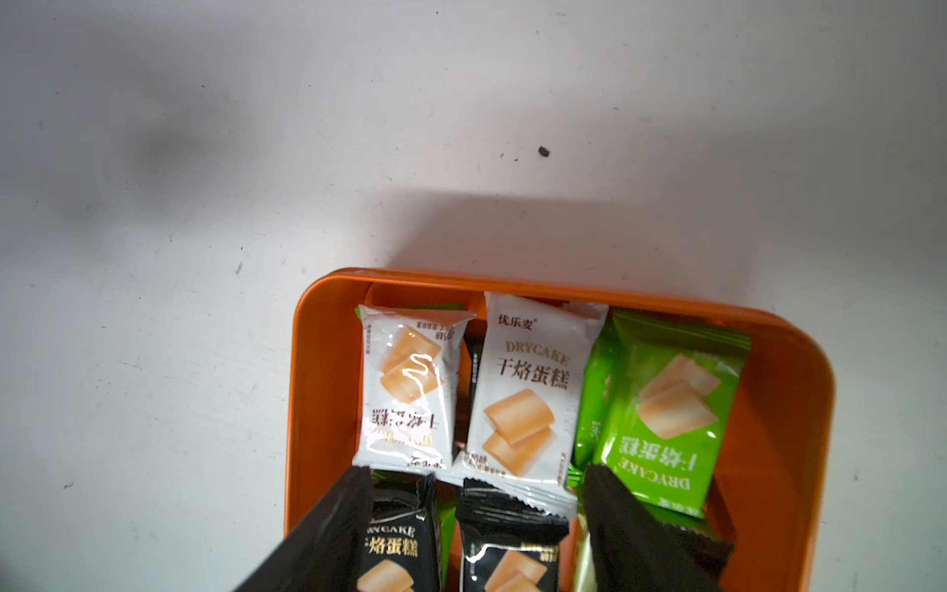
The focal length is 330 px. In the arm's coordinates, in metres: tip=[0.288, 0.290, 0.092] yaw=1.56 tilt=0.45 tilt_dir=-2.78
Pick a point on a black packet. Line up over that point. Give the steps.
Black packet: pixel (511, 537)
Spot straight below the gripper: (493, 419)
Offset right in the image: about 0.008 m
Offset up in the image: about -0.050 m
Image right, in the arm's axes = (cos(yaw), sin(yaw)) = (cos(1.56), sin(1.56)) = (0.011, 1.000)
Image up, in the arm's axes = (-sin(yaw), cos(yaw)) = (-1.000, 0.011)
Move = offset right * image right + offset up * image up = 0.008 * (0.011, 1.000) + (-0.050) * (-1.000, 0.011) = (0.050, 0.007) m
Target = tip + move = (0.288, 0.290) + (0.050, 0.007) = (0.338, 0.297) m
Distance to move = sqrt(0.050^2 + 0.007^2) = 0.050 m
Lined up already (within 0.02 m)? 0.050 >= 0.02, so no
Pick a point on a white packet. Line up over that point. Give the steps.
White packet: pixel (412, 340)
Spot straight below the gripper: (493, 419)
Offset right in the image: about -0.034 m
Offset up in the image: about 0.030 m
Image right, in the arm's axes = (cos(yaw), sin(yaw)) = (cos(1.56), sin(1.56)) = (0.011, 1.000)
Image up, in the arm's axes = (-sin(yaw), cos(yaw)) = (-1.000, 0.011)
Move = offset right * image right + offset up * image up = -0.034 * (0.011, 1.000) + 0.030 * (-1.000, 0.011) = (-0.030, -0.034) m
Target = tip + move = (0.288, 0.290) + (-0.030, -0.034) = (0.258, 0.256) m
Distance to move = sqrt((-0.030)^2 + (-0.034)^2) = 0.045 m
Lined up already (within 0.02 m)? 0.045 >= 0.02, so no
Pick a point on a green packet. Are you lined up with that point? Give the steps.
Green packet: pixel (678, 368)
Spot straight below the gripper: (493, 419)
Offset right in the image: about 0.071 m
Offset up in the image: about 0.023 m
Image right, in the arm's axes = (cos(yaw), sin(yaw)) = (cos(1.56), sin(1.56)) = (0.011, 1.000)
Image up, in the arm's axes = (-sin(yaw), cos(yaw)) = (-1.000, 0.011)
Move = offset right * image right + offset up * image up = 0.071 * (0.011, 1.000) + 0.023 * (-1.000, 0.011) = (-0.022, 0.071) m
Target = tip + move = (0.288, 0.290) + (-0.022, 0.071) = (0.266, 0.361) m
Distance to move = sqrt((-0.022)^2 + 0.071^2) = 0.074 m
Lined up (within 0.02 m)? 0.074 >= 0.02, so no
